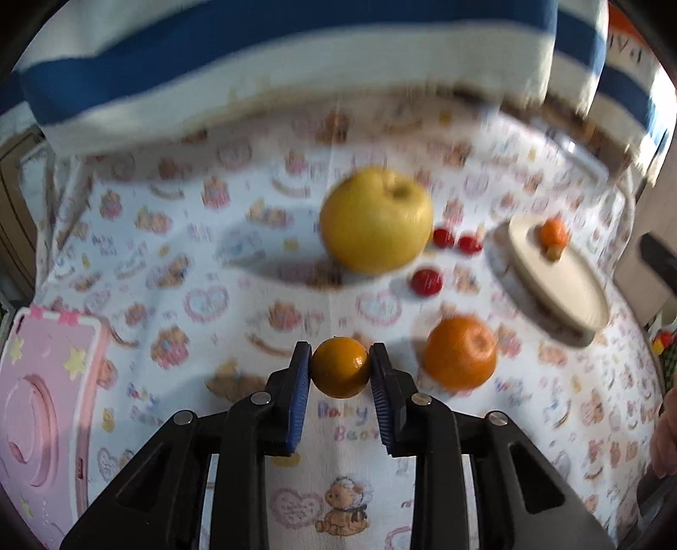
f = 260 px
**Scanned at equal distance, which of the larger orange @ (x=460, y=354) or the yellow apple would fill more pixels of a time-of-flight sensor's image?**
The yellow apple.

**If a robot planned a grasp for the yellow apple assuming it was the size of the larger orange @ (x=460, y=354), would it overestimate or underestimate the object's width?**
Underestimate.

**If a tool must reach the small orange fruit @ (x=340, y=367) from the side facing the larger orange @ (x=460, y=354), is that right or left, from the camera's view?**
Right.

**If a vertical line is drawn on the image halfway between the larger orange @ (x=460, y=354) and the small orange fruit @ (x=340, y=367), is the larger orange @ (x=460, y=354) to its right or left?**
Right.

**Sliding a ruler held flat across the picture from its bottom edge upward, which of the yellow apple or the small orange fruit @ (x=340, y=367) does the ruler reach first?**
The small orange fruit.

